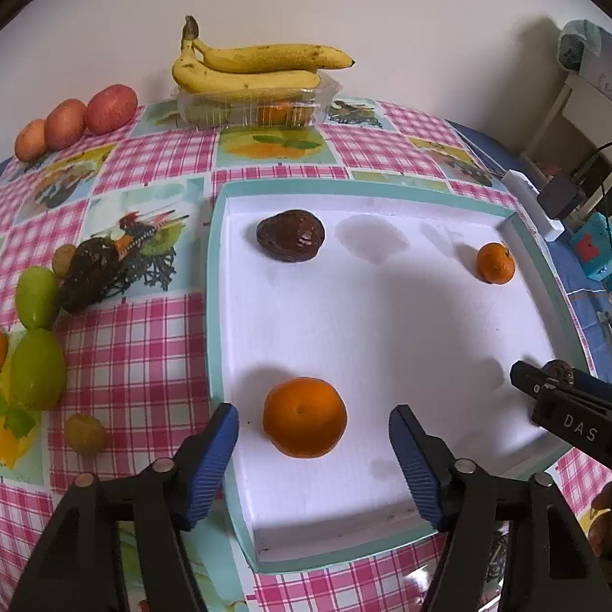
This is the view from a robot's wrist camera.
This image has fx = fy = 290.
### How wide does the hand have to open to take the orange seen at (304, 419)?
3.6 centimetres wide.

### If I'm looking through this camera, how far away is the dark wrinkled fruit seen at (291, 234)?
Somewhere near 16.0 centimetres.

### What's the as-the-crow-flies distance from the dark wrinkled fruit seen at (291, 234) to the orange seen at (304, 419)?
About 10.3 centimetres.

